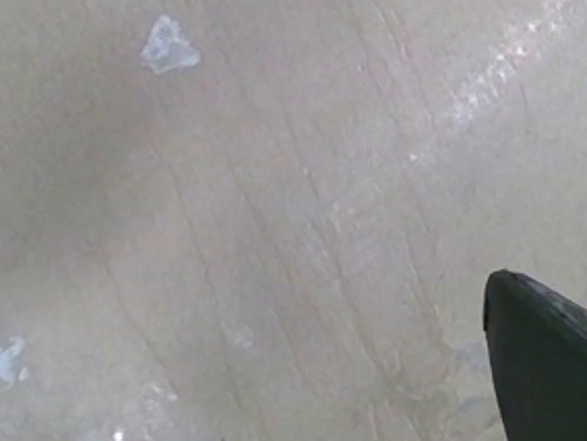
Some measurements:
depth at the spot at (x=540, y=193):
0.30 meters
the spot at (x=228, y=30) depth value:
0.27 meters
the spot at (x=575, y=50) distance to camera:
0.29 meters
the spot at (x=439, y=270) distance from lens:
0.30 meters
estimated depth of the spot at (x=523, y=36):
0.29 meters
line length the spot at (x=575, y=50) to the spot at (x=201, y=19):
0.13 meters
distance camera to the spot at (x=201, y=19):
0.27 meters
